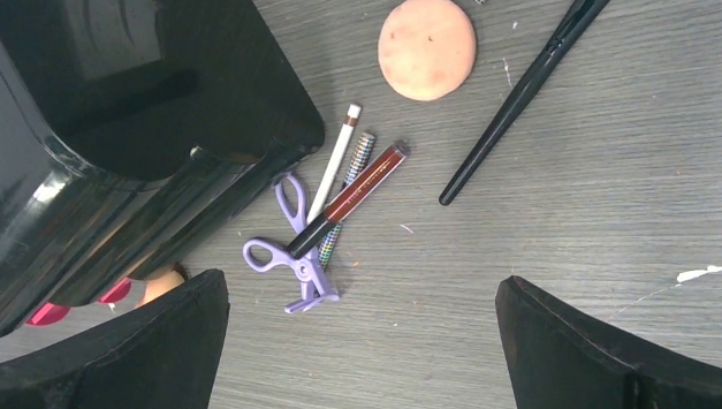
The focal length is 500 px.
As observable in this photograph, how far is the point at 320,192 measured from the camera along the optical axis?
34.7 cm

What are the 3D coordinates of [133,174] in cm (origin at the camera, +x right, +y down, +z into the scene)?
(-8.9, -1.1, 19.6)

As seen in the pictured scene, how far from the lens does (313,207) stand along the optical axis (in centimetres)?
35.2

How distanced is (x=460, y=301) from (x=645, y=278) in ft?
0.354

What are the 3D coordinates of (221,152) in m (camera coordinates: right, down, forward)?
(-0.067, -0.025, 0.241)

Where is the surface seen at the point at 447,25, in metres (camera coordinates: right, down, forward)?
(0.048, -0.099, 0.280)

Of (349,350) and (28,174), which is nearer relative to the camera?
(28,174)

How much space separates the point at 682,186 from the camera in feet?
0.821

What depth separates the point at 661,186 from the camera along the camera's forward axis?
255 millimetres

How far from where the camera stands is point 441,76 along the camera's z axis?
28.6 cm

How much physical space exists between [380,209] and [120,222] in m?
0.162

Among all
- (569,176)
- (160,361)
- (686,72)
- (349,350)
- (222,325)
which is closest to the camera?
(160,361)

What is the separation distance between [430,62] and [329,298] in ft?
0.572

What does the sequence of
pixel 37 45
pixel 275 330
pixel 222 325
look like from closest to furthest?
pixel 222 325 < pixel 37 45 < pixel 275 330

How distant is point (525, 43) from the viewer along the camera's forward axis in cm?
27.3

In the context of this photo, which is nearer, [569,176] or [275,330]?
[569,176]

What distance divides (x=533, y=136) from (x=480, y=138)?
0.030 m

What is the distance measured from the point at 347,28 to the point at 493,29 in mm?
94

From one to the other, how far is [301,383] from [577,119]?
0.282m

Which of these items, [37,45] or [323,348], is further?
[323,348]

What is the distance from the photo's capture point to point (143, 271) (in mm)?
370

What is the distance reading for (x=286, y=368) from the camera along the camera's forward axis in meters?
0.400

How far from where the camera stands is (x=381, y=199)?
332 mm
